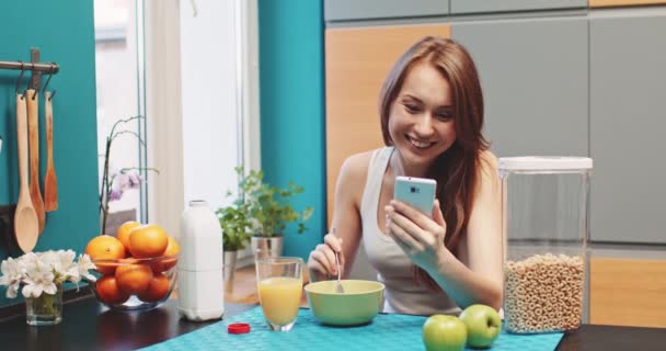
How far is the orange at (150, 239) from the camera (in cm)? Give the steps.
Endpoints: (128, 241), (167, 241)
True size ≈ 8.0 cm
Size in pixels = 167 - 128 = 39 px
Focal length ≈ 870 px
Depth = focal length × true size / size in pixels = 870 × 8.0 / 39 = 178.5 cm
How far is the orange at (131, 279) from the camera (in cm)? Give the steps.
Endpoints: (115, 277), (152, 277)
True size ≈ 7.7 cm
Size in pixels = 152 - 115 = 37 px
Depth = focal length × true size / size in pixels = 870 × 7.7 / 37 = 181.1 cm
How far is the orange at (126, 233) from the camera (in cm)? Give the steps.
Endpoints: (139, 222), (126, 251)
True size ≈ 6.7 cm
Size in pixels = √((139 - 126)² + (251 - 222)²) = 32 px
Depth = focal length × true size / size in pixels = 870 × 6.7 / 32 = 182.2 cm
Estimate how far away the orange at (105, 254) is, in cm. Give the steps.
Endpoints: (89, 240), (113, 273)
True size ≈ 8.3 cm
Size in pixels = √((113 - 89)² + (273 - 240)²) = 41 px
Depth = focal length × true size / size in pixels = 870 × 8.3 / 41 = 176.1 cm
